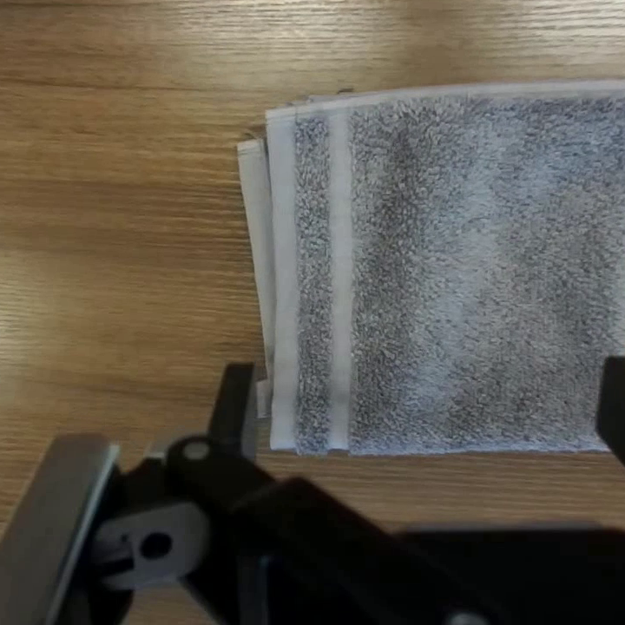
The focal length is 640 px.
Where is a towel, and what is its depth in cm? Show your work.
Location: (457, 189)
Edge pixels: (457, 87), (462, 451)
Size in the image = √((462 - 457)² + (451 - 87)²) = 364 px
Actual size ≈ 15.4 cm
Distance = focal length · actual size / size in the image = 640 · 15.4 / 364 = 27.1 cm
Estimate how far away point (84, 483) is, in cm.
10.2
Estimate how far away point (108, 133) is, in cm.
31.4
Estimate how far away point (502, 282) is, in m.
0.272
